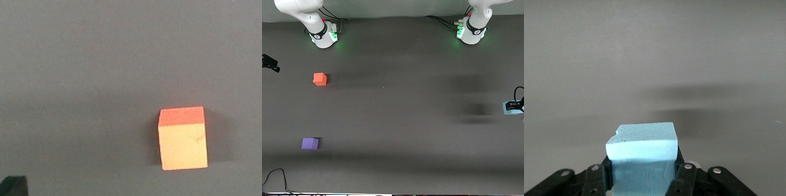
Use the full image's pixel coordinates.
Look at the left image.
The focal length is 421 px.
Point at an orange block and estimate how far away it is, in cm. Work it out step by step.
Location: (181, 137)
Endpoints: (180, 107), (184, 170)
Apparent span = √((184 − 180)² + (170 − 107)²) = 63 px
True span ≈ 8.5 cm
Depth = focal length × true span ÷ apparent span = 421 × 8.5 ÷ 63 = 56.8 cm
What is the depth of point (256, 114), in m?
0.60
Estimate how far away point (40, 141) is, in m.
0.62
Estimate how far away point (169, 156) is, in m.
0.56
